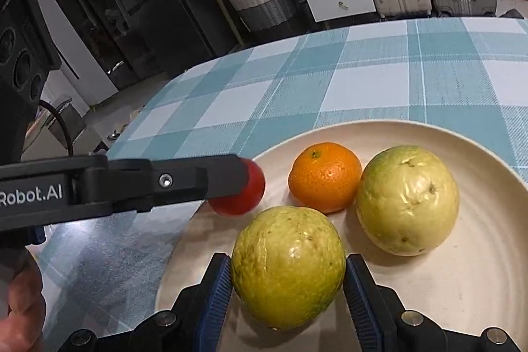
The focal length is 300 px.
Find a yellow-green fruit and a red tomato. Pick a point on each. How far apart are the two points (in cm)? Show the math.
Yellow-green fruit: pixel (288, 262), depth ≈ 10.3 cm
Red tomato: pixel (242, 203), depth ≈ 14.5 cm
Gap in the image plane ≈ 2.9 cm
Depth gap = 14.5 - 10.3 = 4.2 cm
Total distance = √(gap in the image plane² + depth gap²) = √(2.9² + 4.2²) = 5.1 cm
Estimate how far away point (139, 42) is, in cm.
194.2
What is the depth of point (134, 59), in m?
2.11
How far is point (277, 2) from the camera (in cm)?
140.2
